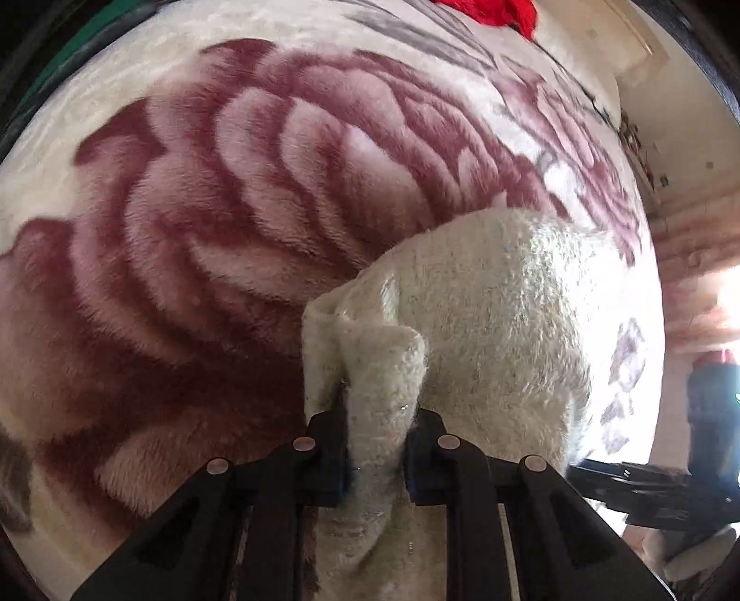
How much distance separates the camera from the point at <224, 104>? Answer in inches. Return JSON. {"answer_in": 4.4}
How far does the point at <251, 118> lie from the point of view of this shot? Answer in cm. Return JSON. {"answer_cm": 11.7}
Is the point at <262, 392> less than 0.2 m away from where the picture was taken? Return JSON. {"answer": true}
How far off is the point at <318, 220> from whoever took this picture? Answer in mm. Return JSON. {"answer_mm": 126}
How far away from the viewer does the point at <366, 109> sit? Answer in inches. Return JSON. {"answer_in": 5.9}
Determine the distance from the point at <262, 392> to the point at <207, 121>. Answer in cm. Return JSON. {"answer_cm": 13.6}
